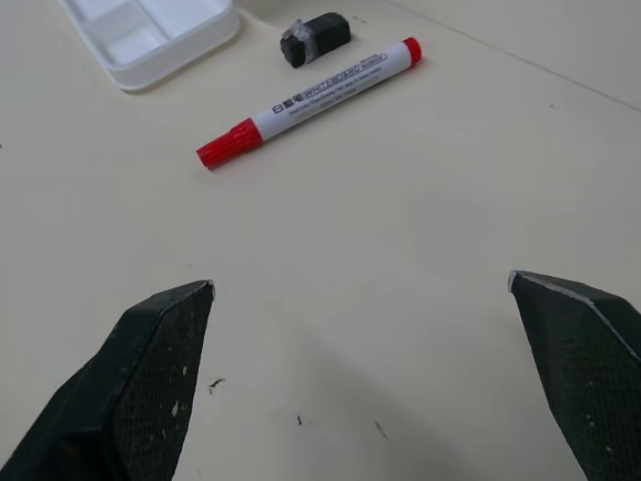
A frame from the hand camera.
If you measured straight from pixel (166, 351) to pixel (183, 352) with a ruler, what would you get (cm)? My estimate is 0.8 cm.
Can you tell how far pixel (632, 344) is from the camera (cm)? Roughly 6.4 cm from the viewpoint.
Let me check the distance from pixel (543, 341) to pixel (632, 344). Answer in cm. I'd say 2.4 cm.
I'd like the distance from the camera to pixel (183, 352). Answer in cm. Approximately 8.1 cm.
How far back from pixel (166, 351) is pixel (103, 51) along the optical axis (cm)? Roughly 19.5 cm.
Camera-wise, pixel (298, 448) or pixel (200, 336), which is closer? pixel (200, 336)
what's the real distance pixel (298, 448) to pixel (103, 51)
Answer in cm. Around 25.8 cm, point to point.
